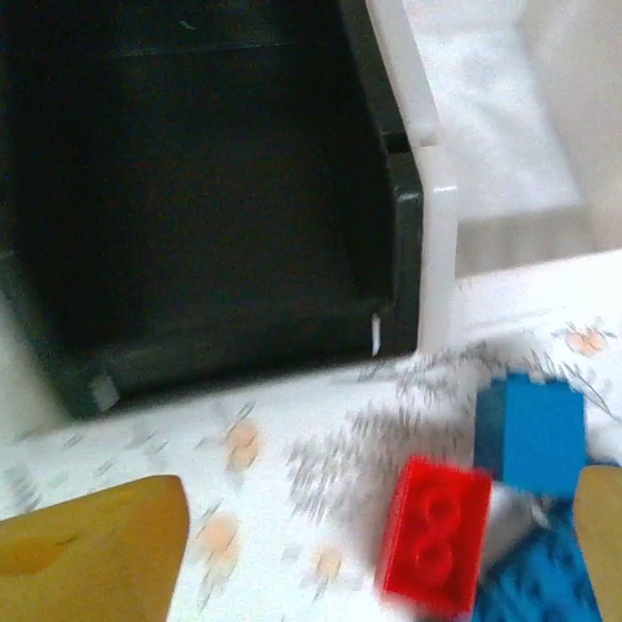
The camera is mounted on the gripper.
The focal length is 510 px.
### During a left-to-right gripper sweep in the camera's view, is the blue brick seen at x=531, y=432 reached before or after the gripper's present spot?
after

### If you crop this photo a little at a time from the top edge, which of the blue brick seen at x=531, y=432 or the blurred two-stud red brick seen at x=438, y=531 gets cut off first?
the blue brick

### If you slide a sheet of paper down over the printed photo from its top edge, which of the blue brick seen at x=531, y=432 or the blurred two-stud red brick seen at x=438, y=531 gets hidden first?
the blue brick

